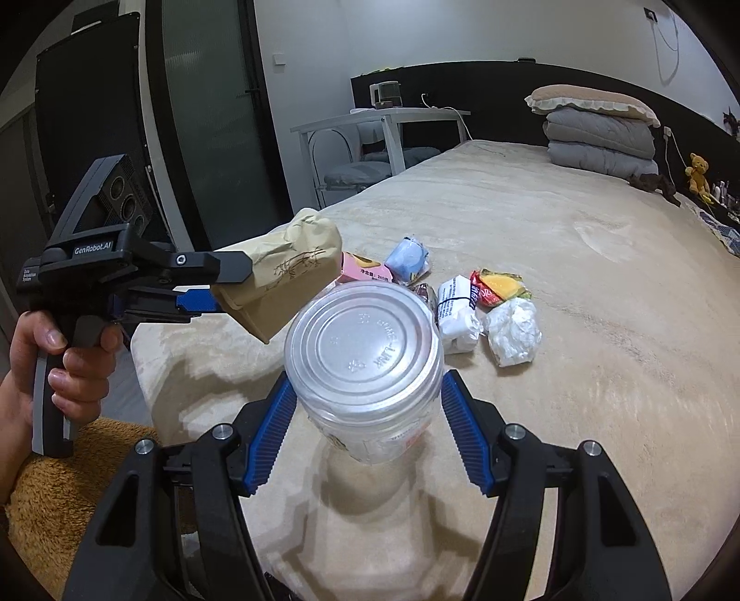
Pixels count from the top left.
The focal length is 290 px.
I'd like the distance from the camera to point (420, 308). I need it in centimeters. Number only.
10.4
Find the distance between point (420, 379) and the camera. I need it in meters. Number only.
0.089
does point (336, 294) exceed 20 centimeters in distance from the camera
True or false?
False
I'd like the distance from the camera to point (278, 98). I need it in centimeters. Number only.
133.0
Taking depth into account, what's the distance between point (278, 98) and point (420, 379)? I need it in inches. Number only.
74.0
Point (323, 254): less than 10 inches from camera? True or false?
True
